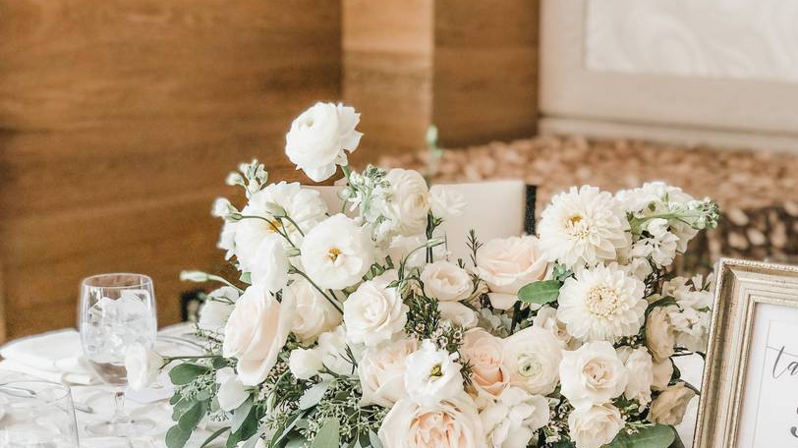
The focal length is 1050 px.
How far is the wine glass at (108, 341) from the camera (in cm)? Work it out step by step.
Edge pixels: (117, 272), (117, 436)
Real size ~ 20.2 cm
Size in the image = 436 - 272 = 164 px
Distance = focal length * real size / size in the image = 1050 * 20.2 / 164 = 129.3 cm
